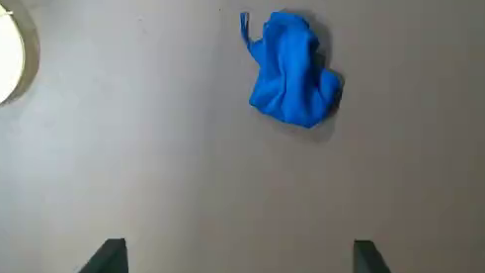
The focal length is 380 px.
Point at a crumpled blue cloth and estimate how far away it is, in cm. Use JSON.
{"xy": [292, 73], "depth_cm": 51.2}
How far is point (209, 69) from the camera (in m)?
0.555
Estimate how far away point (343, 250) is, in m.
0.599
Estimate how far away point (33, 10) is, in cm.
54.7
